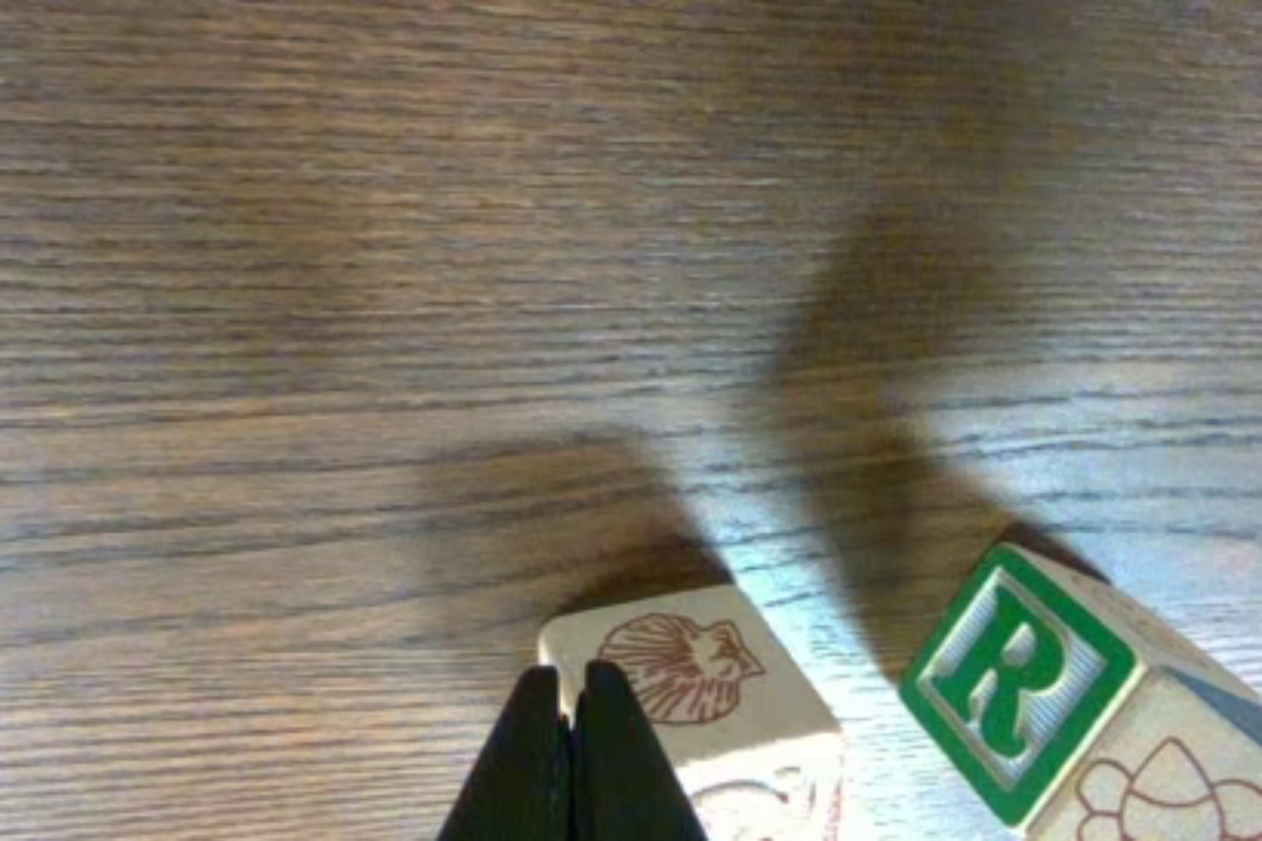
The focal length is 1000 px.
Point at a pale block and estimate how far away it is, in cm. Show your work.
Pixel: (746, 728)
Opposite edges: (613, 608), (829, 828)
Size in pixels = √((829 - 613)² + (828 - 608)²) = 308 px
Actual size ≈ 3.7 cm
Distance = focal length · actual size / size in pixels = 1000 · 3.7 / 308 = 12.0 cm
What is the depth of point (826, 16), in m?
0.116
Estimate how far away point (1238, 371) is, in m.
0.153
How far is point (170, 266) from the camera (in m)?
0.107
